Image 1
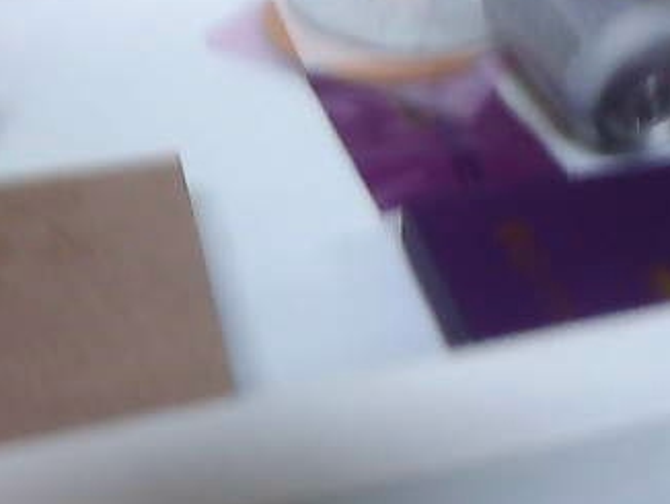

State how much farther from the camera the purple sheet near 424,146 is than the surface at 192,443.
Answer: 29.3 cm
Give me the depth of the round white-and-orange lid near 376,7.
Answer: 47.8 cm
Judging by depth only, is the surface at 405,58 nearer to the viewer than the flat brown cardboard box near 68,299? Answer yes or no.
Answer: no
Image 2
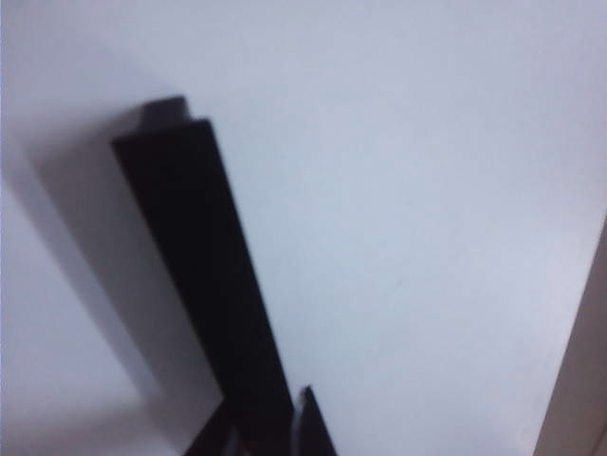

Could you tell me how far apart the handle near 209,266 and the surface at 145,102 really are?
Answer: 2.8 cm
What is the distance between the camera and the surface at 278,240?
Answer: 8.7 cm
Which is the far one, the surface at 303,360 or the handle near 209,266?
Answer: the surface at 303,360
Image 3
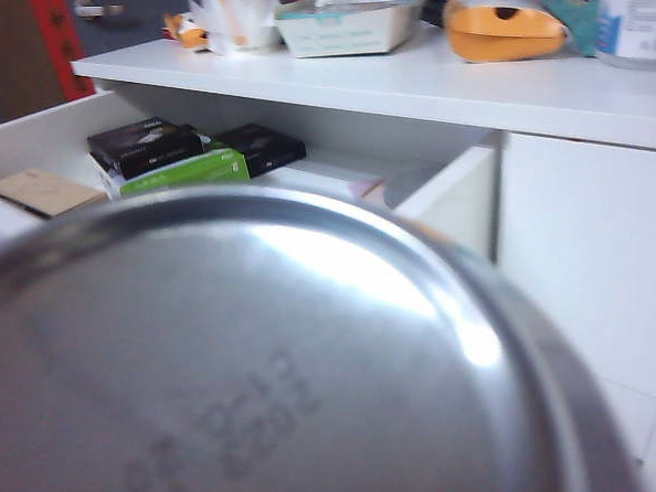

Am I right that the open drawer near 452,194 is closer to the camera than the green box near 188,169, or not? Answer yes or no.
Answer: yes
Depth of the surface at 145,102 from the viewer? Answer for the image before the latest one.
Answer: 6.8 cm
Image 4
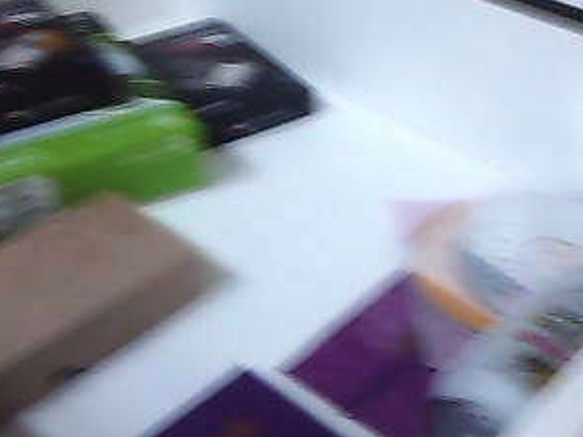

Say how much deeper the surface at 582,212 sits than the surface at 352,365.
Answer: 8.3 cm
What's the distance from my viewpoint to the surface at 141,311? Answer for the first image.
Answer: 27.9 cm
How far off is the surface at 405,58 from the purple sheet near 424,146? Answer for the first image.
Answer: 6.9 cm
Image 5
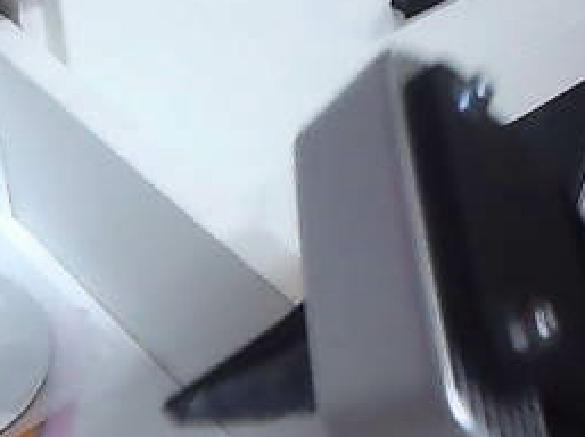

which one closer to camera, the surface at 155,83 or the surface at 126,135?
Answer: the surface at 126,135
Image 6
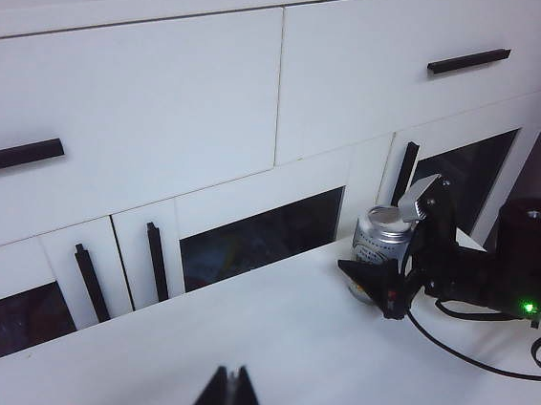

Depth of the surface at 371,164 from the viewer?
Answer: 64.0 cm
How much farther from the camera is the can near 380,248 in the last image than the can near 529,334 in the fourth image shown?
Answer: 7.9 cm
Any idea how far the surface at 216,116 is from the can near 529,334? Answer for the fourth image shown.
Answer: 30.7 cm
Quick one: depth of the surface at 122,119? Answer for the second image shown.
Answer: 6.9 cm
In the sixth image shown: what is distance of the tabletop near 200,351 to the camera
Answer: 47.2 cm
